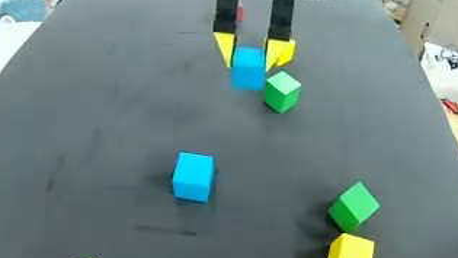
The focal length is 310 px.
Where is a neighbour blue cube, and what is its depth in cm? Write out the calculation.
Location: (249, 60)
Edge pixels: (248, 48), (248, 89)
Size in pixels = 89 − 48 = 41 px
Real size ≈ 4.0 cm
Depth = focal length × real size ÷ size in pixels = 310 × 4.0 ÷ 41 = 30.2 cm
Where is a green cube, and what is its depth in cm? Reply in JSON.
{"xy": [356, 203], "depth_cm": 24.2}
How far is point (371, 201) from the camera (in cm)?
24.3
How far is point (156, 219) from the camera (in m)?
0.27
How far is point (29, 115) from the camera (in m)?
0.34
